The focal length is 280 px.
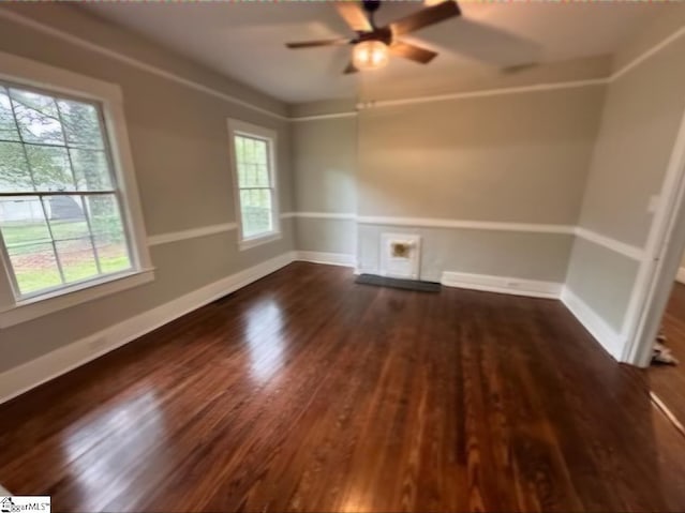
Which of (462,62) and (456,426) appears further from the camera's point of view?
(462,62)

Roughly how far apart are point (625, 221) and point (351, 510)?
9.76 ft

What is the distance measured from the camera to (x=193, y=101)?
10.1ft

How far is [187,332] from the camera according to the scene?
9.13 ft

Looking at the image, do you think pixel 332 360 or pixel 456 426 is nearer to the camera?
pixel 456 426

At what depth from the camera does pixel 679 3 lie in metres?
1.95

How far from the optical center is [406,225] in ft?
13.3

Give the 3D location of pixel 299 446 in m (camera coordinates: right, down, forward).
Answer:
(-0.24, 1.06, 1.58)

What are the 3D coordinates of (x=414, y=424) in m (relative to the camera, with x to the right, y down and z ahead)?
(0.44, 1.03, 1.73)

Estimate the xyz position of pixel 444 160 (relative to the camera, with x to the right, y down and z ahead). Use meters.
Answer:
(1.32, -1.25, 3.67)

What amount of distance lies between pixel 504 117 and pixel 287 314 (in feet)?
11.2

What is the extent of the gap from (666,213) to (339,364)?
2.60m

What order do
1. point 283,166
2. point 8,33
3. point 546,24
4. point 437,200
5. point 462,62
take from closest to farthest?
1. point 8,33
2. point 546,24
3. point 462,62
4. point 437,200
5. point 283,166

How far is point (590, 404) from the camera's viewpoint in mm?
1867

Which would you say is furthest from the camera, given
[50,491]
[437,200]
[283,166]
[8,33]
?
[283,166]

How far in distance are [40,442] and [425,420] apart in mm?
2224

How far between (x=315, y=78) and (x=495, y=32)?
2003 mm

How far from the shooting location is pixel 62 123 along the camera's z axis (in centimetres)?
214

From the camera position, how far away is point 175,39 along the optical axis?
8.39ft

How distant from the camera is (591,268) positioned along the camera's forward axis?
9.47 feet

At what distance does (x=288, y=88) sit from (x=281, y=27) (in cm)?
164

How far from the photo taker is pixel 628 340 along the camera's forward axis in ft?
7.34

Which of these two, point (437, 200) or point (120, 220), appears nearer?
point (120, 220)
